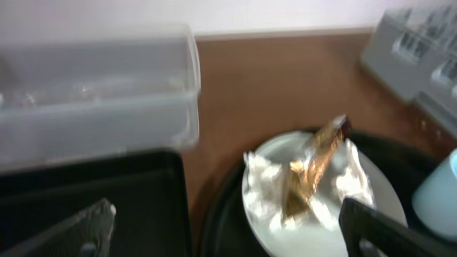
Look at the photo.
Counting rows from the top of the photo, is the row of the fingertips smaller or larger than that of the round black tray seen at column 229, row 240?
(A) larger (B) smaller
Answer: B
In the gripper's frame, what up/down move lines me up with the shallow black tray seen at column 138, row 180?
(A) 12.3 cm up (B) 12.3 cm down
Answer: B
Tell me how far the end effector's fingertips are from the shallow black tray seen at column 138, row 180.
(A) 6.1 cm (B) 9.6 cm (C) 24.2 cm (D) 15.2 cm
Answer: C
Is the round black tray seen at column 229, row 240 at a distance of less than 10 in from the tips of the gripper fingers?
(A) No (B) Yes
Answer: B
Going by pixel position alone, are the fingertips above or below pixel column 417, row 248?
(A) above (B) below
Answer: A
